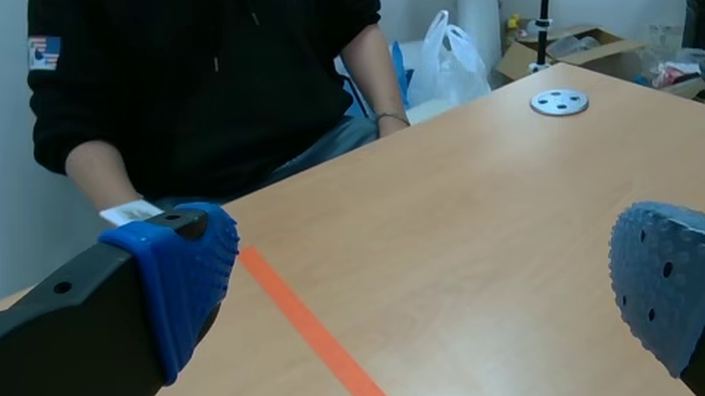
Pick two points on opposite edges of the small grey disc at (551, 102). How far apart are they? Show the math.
Real size ~ 7.6 cm
Edges: (531, 102), (588, 102)
Apparent size = 588 - 531 = 57 px
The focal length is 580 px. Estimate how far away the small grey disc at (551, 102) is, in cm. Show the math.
Depth = focal length * real size / apparent size = 580 * 7.6 / 57 = 77.3 cm
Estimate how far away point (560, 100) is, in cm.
79.8
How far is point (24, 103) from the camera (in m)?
0.92
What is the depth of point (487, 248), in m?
0.55
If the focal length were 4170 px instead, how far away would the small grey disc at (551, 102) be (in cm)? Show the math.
Depth = focal length * real size / apparent size = 4170 * 7.6 / 57 = 556.0 cm
